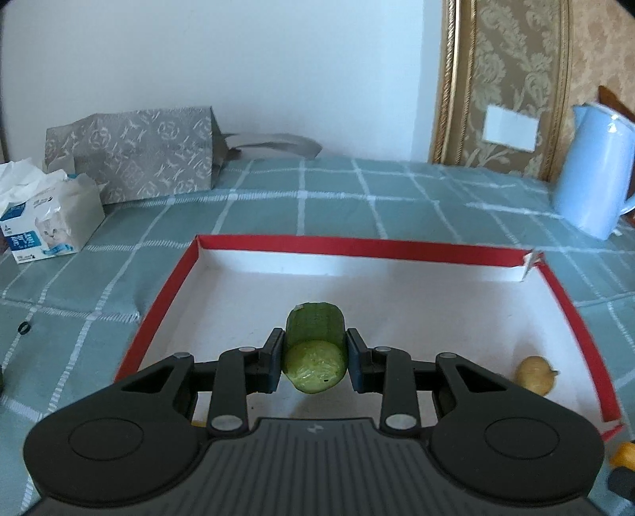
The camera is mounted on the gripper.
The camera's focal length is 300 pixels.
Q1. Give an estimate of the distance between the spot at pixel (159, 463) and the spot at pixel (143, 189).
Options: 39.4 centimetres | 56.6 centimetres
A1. 39.4 centimetres

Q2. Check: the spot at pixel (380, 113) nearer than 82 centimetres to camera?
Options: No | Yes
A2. Yes

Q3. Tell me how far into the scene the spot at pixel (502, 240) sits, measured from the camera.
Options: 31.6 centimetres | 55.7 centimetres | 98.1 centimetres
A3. 31.6 centimetres

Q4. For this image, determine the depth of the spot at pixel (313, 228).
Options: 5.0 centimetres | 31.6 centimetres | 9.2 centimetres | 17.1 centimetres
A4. 31.6 centimetres

